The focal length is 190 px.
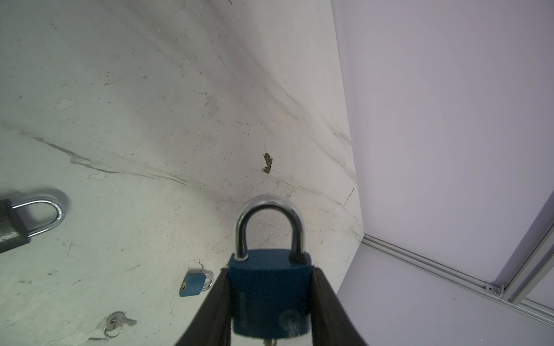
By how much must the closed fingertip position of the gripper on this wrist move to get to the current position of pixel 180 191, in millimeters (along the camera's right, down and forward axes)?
(-103, -28, 128)

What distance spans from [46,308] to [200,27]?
277 millimetres

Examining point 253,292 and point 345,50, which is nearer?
point 253,292

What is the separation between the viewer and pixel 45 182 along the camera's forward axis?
0.485 feet

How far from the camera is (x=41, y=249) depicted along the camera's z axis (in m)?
0.152

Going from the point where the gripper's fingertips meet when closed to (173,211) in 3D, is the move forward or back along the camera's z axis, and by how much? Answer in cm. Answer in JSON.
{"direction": "forward", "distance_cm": 12.6}

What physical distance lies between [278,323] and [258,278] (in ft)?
0.063

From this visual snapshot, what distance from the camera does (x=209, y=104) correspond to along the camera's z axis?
0.752 feet

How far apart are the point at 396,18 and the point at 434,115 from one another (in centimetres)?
19.1

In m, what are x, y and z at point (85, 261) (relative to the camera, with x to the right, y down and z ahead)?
(-0.165, 0.075, 0.172)

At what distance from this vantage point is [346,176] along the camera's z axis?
545 millimetres

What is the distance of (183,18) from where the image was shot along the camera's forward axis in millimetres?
194

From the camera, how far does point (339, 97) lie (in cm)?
44.2

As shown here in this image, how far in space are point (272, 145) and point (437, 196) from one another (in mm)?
476

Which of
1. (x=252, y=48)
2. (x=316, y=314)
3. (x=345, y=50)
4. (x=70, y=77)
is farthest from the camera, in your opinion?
(x=345, y=50)

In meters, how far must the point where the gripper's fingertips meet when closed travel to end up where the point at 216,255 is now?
0.205

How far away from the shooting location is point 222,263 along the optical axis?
0.931 feet

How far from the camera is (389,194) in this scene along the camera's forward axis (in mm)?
591

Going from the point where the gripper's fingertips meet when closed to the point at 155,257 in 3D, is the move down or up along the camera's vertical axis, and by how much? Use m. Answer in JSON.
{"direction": "down", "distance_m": 0.038}

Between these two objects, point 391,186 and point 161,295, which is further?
point 391,186

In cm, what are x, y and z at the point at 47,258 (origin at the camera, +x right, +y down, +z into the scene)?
(-17.9, 6.6, 15.5)

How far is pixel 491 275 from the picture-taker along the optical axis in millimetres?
550

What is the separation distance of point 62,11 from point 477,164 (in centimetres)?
63.6

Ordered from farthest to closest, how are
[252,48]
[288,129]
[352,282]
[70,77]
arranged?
[352,282] → [288,129] → [252,48] → [70,77]

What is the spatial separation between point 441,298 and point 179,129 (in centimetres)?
85.2

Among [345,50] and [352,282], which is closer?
[345,50]

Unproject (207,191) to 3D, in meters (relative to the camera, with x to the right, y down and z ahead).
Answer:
(-0.081, 0.025, 0.246)
